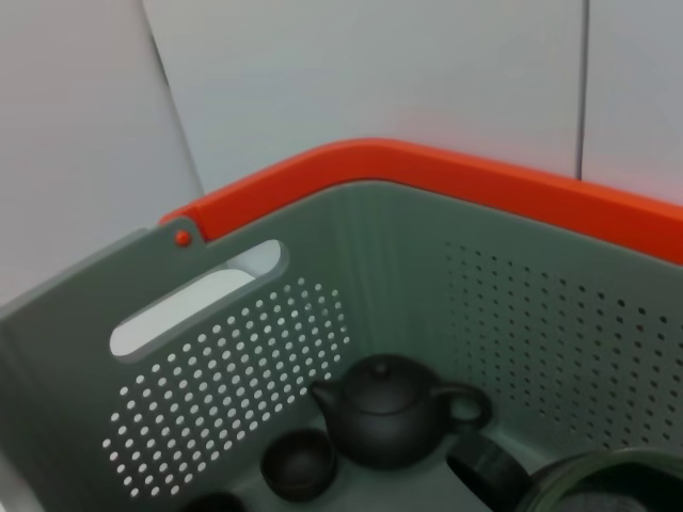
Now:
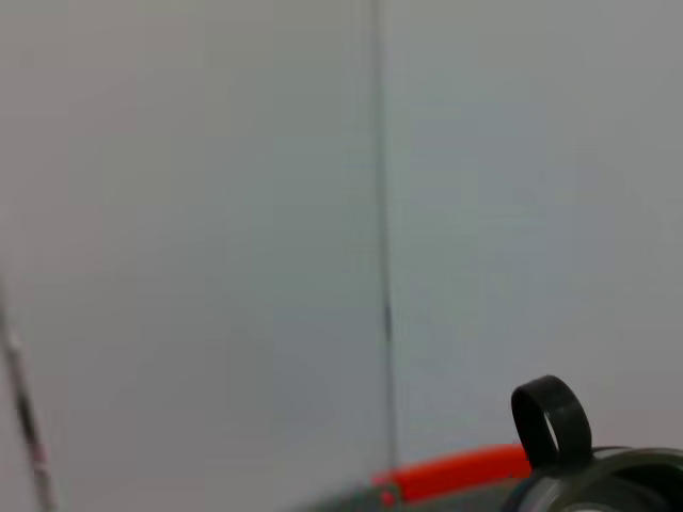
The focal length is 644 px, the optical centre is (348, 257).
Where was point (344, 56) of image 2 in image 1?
out of view
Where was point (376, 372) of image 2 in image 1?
[167, 142]
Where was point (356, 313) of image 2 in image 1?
[120, 68]
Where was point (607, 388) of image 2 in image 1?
[415, 51]
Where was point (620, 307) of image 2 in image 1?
out of view
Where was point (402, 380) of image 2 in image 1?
[198, 141]
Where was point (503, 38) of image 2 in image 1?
out of view
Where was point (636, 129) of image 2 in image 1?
out of view
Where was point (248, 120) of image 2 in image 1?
out of view
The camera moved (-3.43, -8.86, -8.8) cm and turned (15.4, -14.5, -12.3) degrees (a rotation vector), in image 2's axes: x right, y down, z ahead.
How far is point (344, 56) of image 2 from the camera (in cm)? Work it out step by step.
In image 1: out of view, so can't triangulate
Depth ≈ 64.1 cm
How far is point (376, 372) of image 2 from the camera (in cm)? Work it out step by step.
In image 1: (167, 142)
Lens distortion: small
Without the rotation = (167, 142) rotated by (-15.4, 14.5, 12.3) degrees = (345, 300)
Shift in y = 300 - 372 = -72 px
Pixels from centre = 300 - 257 = 43 px
Depth = (focal length * move down - pixels from centre * move ahead) / shift = (644 * (-8.86) - 43 * (-8.8)) / (-72) = (-5705.84 - (-378.4)) / (-72) = -5327.44 / (-72) = 74.0 cm
